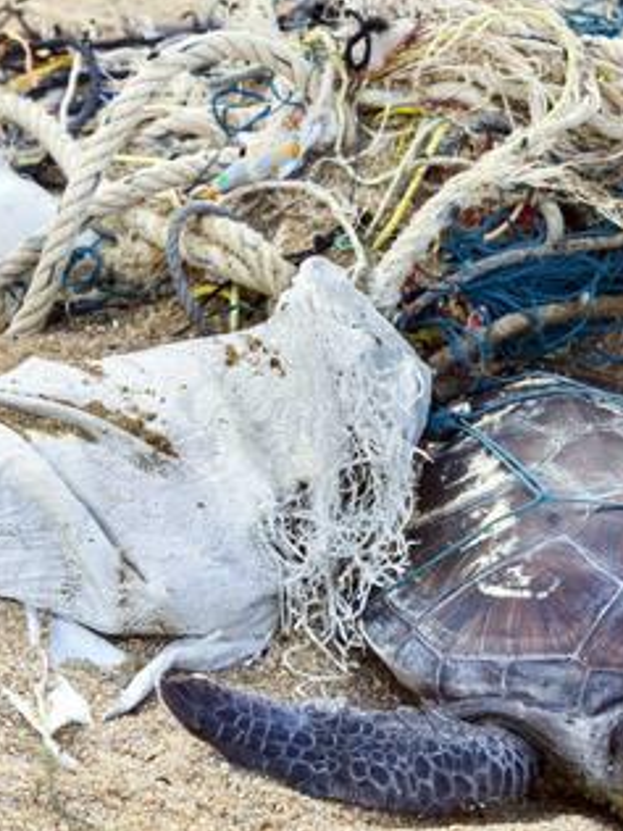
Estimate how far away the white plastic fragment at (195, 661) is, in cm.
265.4
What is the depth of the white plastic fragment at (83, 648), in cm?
261.1
